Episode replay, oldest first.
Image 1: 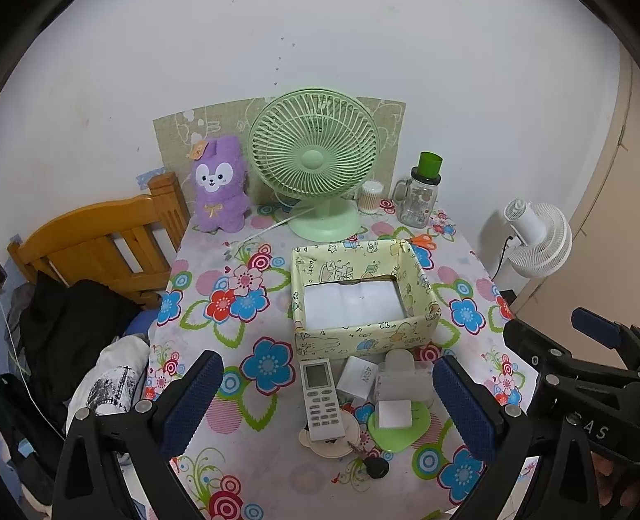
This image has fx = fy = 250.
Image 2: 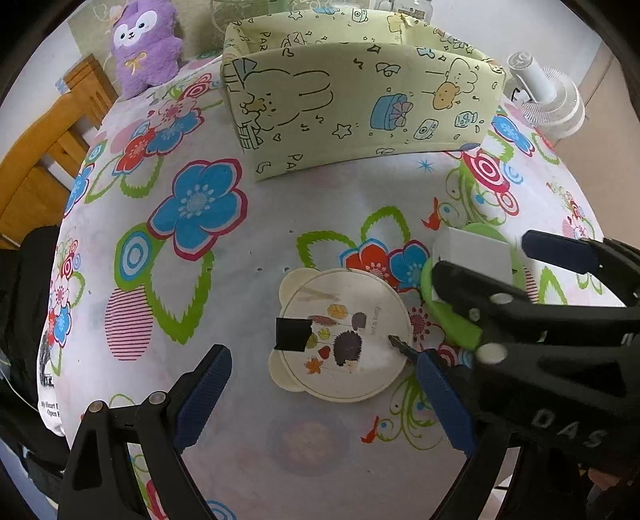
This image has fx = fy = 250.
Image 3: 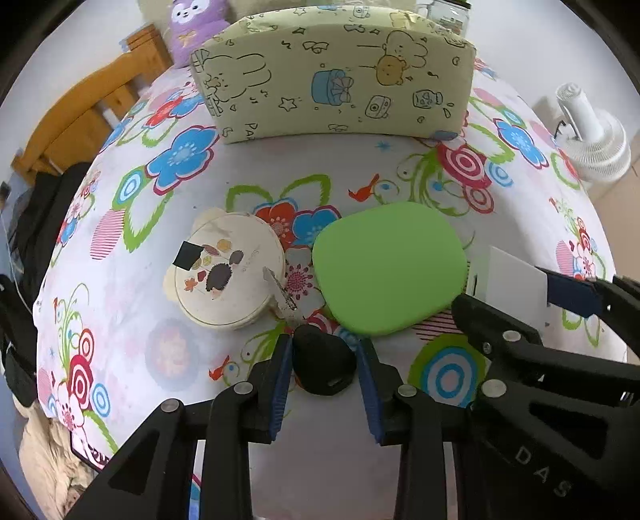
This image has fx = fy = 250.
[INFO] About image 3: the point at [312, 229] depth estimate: 15.0 centimetres.
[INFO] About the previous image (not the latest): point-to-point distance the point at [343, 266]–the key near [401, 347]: 6.0 centimetres.
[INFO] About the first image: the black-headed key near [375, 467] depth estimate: 24.1 centimetres.
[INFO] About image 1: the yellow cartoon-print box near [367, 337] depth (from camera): 31.0 centimetres.
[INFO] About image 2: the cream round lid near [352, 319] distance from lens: 12.9 centimetres.
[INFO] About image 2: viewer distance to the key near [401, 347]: 12.5 centimetres.
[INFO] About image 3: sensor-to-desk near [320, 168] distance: 16.6 centimetres.
